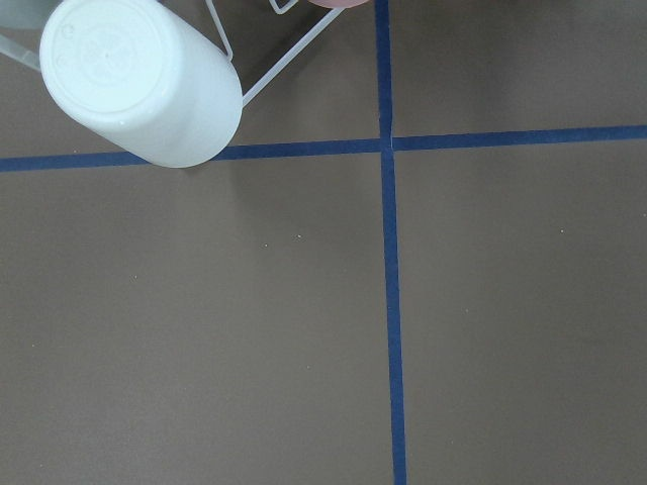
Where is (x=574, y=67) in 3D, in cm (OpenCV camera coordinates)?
(17.9, -12.7, 33.5)

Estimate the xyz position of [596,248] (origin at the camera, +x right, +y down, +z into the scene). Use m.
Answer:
(0.200, 0.002, 0.344)

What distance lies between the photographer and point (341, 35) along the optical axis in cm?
33.7

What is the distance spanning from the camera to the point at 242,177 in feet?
1.134

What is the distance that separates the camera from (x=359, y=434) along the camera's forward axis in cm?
35.8

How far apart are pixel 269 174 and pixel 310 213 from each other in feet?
0.137

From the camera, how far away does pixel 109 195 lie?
1.143 feet

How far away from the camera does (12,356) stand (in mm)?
359

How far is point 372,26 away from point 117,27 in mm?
205

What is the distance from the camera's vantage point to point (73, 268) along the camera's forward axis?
35.3 centimetres

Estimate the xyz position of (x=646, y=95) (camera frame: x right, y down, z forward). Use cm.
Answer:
(23.1, -10.7, 33.5)

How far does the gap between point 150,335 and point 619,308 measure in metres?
0.350

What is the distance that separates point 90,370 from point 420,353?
0.251 meters

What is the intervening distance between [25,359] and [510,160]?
393mm

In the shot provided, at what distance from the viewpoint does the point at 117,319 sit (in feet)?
1.166

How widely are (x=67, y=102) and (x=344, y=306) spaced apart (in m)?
0.227

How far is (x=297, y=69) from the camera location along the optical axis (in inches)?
13.35

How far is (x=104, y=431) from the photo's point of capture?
0.362m

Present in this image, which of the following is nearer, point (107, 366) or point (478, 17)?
point (478, 17)
